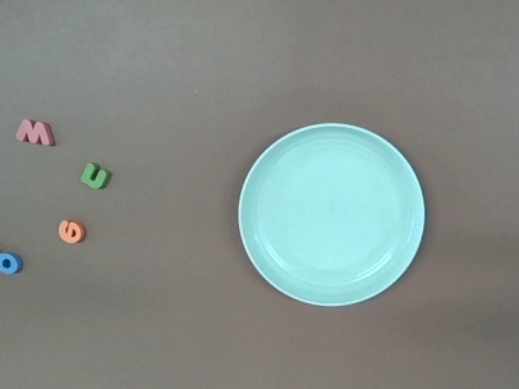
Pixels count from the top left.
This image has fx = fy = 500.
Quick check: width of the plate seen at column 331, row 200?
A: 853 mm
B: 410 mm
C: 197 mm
C
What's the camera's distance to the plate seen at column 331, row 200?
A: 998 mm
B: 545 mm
B
